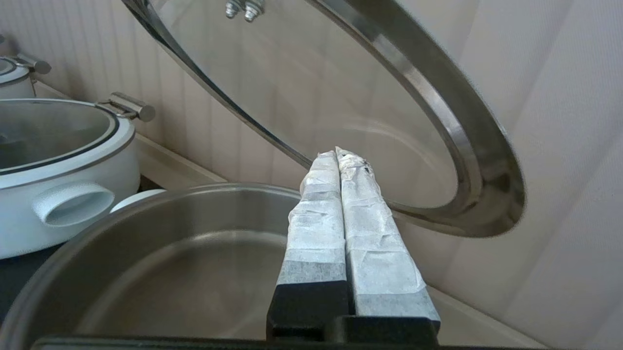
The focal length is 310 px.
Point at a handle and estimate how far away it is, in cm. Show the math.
Position in the image: (65, 205)
Edge pixels: (67, 183), (79, 223)
Span in pixels = sqrt((79 - 67)^2 + (223 - 183)^2) = 42 px
Real span: about 5.2 cm
Distance = focal length * real span / span in pixels = 310 * 5.2 / 42 = 38.4 cm
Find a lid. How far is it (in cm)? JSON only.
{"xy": [52, 129], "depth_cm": 53.7}
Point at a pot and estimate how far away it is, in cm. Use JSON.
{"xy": [118, 271], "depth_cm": 32.4}
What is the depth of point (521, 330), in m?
0.32
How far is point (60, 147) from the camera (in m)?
0.50
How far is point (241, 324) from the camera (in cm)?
32.6
